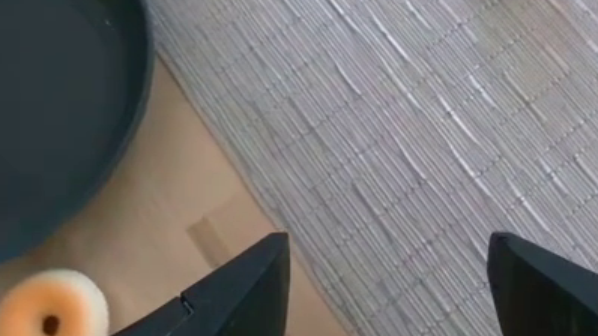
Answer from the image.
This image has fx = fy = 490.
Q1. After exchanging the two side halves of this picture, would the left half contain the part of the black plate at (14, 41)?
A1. no

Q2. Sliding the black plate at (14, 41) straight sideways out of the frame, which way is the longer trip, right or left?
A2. right

